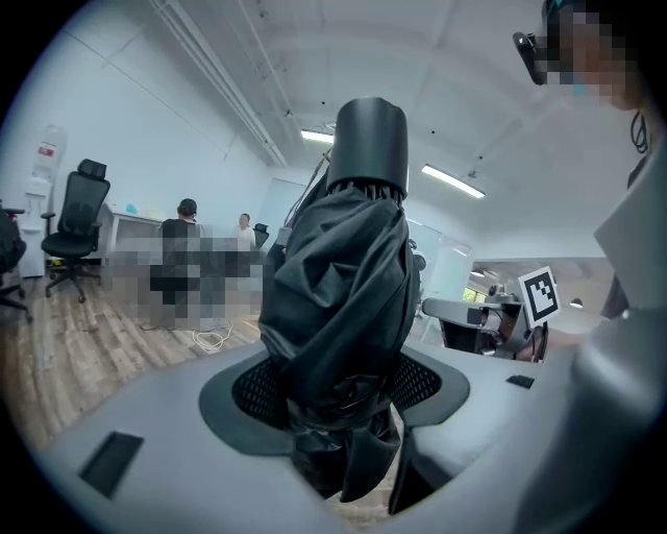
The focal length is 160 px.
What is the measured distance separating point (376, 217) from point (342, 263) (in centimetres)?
2.9

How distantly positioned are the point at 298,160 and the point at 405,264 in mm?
4657

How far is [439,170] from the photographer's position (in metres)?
2.136

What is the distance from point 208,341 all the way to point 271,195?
367.9 cm

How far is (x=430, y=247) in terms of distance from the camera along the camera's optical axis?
354.1cm

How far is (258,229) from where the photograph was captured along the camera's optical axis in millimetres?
3153

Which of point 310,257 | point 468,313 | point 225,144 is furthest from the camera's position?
point 225,144

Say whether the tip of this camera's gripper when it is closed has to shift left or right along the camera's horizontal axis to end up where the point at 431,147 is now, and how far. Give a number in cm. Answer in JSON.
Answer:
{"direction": "right", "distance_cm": 197.2}

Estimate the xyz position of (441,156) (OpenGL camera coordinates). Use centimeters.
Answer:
(225.5, 230.4, -257.1)

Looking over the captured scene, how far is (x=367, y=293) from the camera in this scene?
69 mm

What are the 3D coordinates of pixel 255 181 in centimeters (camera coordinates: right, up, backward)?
(-195.9, 205.7, -337.8)

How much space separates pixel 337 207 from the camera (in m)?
0.083

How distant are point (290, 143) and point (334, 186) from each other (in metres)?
4.569

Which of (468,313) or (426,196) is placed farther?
(426,196)

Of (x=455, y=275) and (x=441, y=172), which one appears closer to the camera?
(x=441, y=172)

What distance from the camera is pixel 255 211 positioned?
12.415ft

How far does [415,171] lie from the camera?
10.836ft

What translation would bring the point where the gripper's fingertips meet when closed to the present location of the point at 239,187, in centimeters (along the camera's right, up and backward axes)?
(-212.6, 177.7, -283.7)

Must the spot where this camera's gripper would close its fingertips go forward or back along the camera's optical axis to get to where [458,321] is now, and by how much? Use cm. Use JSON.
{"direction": "forward", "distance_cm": 5.1}

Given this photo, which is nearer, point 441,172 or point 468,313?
point 468,313

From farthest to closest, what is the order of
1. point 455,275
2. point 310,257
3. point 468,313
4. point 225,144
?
point 455,275
point 225,144
point 468,313
point 310,257

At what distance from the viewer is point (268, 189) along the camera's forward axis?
12.212 feet

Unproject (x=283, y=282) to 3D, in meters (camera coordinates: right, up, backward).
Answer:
(-0.026, -0.008, -0.076)

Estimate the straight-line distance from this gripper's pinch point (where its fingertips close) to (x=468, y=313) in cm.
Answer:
16.2

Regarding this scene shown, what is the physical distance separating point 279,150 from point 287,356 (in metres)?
4.385

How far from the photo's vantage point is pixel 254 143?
2786mm

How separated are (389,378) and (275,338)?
77mm
